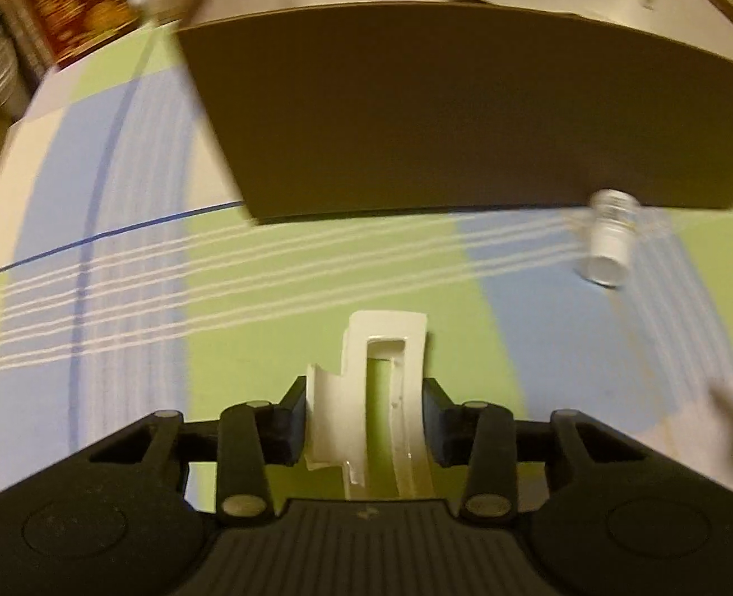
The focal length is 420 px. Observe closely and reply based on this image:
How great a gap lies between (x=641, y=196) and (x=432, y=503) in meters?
0.227

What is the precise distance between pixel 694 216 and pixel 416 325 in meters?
0.214

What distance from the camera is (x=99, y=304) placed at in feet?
0.649

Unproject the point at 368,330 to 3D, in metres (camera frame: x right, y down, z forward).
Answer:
(0.001, 0.012, 0.160)

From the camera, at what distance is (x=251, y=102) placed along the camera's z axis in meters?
0.142

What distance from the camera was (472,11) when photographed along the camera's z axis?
4.29 inches

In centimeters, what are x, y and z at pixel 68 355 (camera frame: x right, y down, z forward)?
(-16.2, 3.2, 18.5)

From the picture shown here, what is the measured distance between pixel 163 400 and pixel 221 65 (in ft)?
0.478

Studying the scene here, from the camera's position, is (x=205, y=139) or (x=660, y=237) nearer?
(x=660, y=237)

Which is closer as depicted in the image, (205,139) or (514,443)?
(514,443)

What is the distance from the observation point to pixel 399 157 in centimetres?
17.6

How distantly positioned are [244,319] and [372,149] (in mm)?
98

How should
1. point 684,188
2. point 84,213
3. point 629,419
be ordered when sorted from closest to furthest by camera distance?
1. point 629,419
2. point 684,188
3. point 84,213

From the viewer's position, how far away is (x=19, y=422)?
0.168 meters

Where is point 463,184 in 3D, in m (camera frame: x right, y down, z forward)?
(0.047, -0.055, 0.194)

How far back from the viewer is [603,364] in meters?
0.176

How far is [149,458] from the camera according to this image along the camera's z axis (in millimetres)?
72

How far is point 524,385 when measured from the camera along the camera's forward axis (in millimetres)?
175

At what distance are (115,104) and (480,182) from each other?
291 millimetres

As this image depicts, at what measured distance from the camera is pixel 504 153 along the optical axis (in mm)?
175

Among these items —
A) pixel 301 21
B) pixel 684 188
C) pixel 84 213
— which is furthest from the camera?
pixel 84 213

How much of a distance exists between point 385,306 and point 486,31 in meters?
0.126

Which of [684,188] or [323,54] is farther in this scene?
[684,188]
